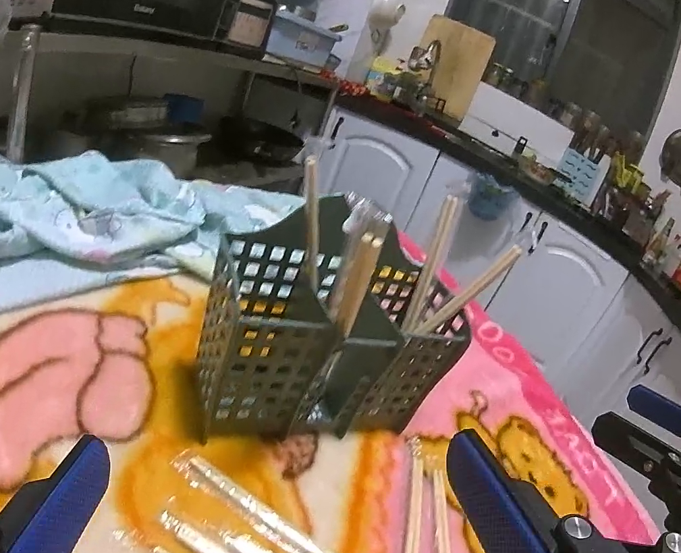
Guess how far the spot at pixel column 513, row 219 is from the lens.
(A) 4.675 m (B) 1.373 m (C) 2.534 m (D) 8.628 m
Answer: B
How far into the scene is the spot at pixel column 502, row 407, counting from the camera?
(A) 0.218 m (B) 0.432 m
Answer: B
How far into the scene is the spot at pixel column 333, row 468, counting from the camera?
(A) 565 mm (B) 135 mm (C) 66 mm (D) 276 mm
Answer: D
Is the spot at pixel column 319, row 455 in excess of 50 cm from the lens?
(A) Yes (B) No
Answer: B
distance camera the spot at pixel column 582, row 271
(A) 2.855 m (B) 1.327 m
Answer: B
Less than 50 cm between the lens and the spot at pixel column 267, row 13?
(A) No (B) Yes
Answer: A
